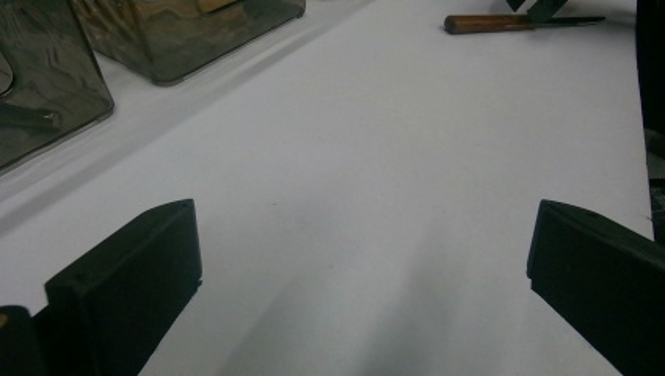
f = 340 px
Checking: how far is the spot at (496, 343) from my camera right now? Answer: Its depth is about 125 millimetres.
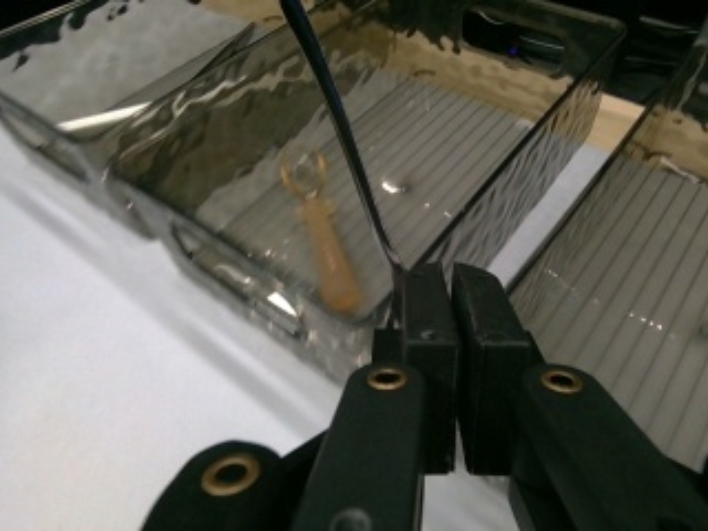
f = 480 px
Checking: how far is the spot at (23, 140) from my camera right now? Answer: Its depth is about 331 millimetres.
